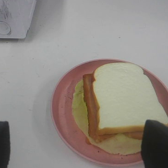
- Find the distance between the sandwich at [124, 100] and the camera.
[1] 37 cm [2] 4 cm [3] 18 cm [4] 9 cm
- [1] 37 cm
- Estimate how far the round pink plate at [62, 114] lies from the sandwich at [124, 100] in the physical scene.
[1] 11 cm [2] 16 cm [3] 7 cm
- [1] 11 cm
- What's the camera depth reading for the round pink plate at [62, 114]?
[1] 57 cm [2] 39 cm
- [2] 39 cm
